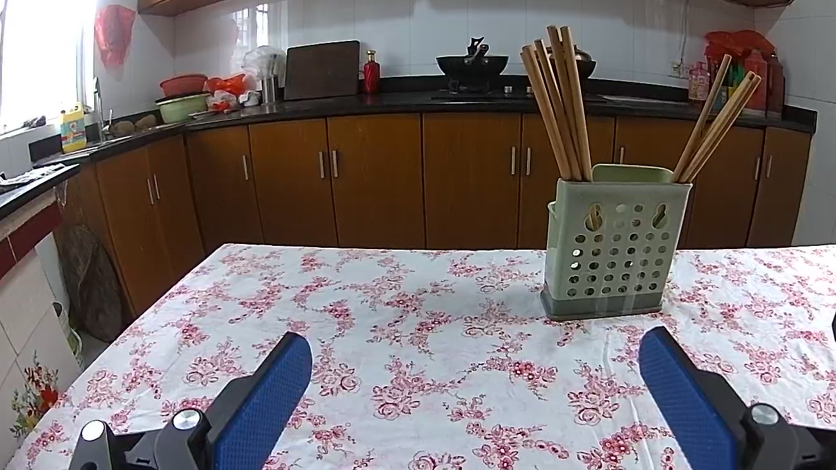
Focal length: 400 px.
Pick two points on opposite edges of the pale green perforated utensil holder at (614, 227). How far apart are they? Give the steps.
Physical span ≈ 14.9 cm
Edges: (609, 316), (622, 164)
Span in pixels = √((622 - 609)² + (316 - 164)²) = 153 px
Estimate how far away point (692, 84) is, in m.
1.78
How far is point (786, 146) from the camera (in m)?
1.41
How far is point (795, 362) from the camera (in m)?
0.26
